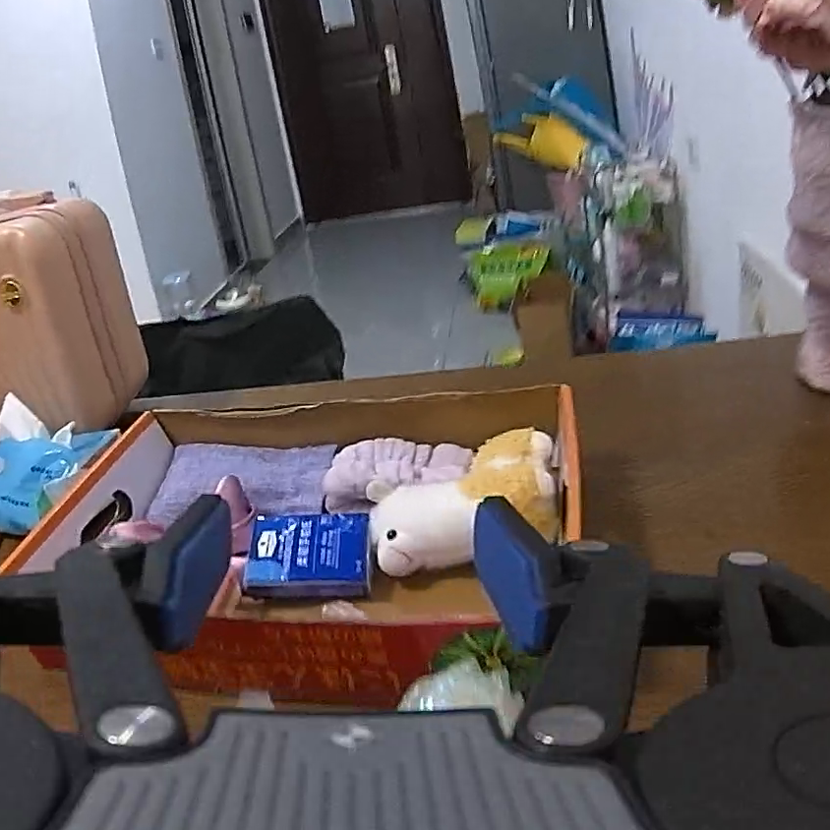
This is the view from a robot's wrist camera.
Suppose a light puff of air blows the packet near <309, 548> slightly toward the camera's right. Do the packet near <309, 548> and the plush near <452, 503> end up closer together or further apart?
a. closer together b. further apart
a
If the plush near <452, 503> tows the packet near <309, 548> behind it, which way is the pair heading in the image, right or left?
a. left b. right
b
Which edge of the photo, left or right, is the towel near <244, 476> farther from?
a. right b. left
a
